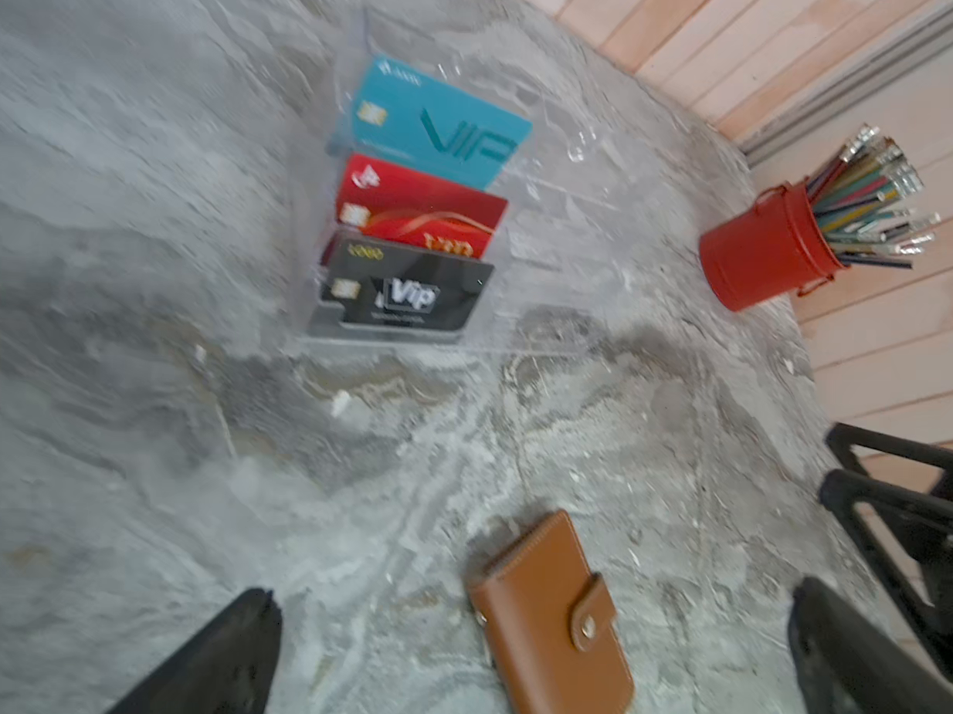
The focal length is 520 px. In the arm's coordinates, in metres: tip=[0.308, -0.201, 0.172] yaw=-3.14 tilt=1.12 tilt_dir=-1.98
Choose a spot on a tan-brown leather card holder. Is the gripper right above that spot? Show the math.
Tan-brown leather card holder: pixel (542, 603)
Spot straight below the gripper: (261, 624)
Gap right in the image ≈ 0.127 m
Gap up in the image ≈ 0.008 m
Image right, in the arm's axes = (cos(yaw), sin(yaw)) = (cos(-3.14), sin(-3.14)) = (-1.000, -0.002)
Image up, in the arm's axes = (-sin(yaw), cos(yaw)) = (0.002, -1.000)
Move = gap right * image right + gap up * image up = 0.127 * (-1.000, -0.002) + 0.008 * (0.002, -1.000) = (-0.127, -0.008) m
New position = tip + move = (0.308, -0.201) + (-0.127, -0.008) = (0.181, -0.209) m
Length of the move = sqrt((-0.127)^2 + (-0.008)^2) = 0.127 m
Lined up (within 0.02 m)? 0.127 >= 0.02, so no
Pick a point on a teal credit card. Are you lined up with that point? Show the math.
Teal credit card: pixel (418, 123)
Spot straight below the gripper: (261, 624)
Gap right in the image ≈ 0.002 m
Gap up in the image ≈ 0.188 m
Image right, in the arm's axes = (cos(yaw), sin(yaw)) = (cos(-3.14), sin(-3.14)) = (-1.000, -0.002)
Image up, in the arm's axes = (-sin(yaw), cos(yaw)) = (0.002, -1.000)
Move = gap right * image right + gap up * image up = 0.002 * (-1.000, -0.002) + 0.188 * (0.002, -1.000) = (-0.002, -0.188) m
New position = tip + move = (0.308, -0.201) + (-0.002, -0.188) = (0.306, -0.389) m
Length of the move = sqrt((-0.002)^2 + (-0.188)^2) = 0.188 m
Lined up (within 0.02 m)? 0.188 >= 0.02, so no
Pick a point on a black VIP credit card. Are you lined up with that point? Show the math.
Black VIP credit card: pixel (398, 285)
Spot straight below the gripper: (261, 624)
Gap right in the image ≈ 0.022 m
Gap up in the image ≈ 0.136 m
Image right, in the arm's axes = (cos(yaw), sin(yaw)) = (cos(-3.14), sin(-3.14)) = (-1.000, -0.002)
Image up, in the arm's axes = (-sin(yaw), cos(yaw)) = (0.002, -1.000)
Move = gap right * image right + gap up * image up = 0.022 * (-1.000, -0.002) + 0.136 * (0.002, -1.000) = (-0.022, -0.136) m
New position = tip + move = (0.308, -0.201) + (-0.022, -0.136) = (0.286, -0.337) m
Length of the move = sqrt((-0.022)^2 + (-0.136)^2) = 0.138 m
Lined up (within 0.02 m)? 0.138 >= 0.02, so no
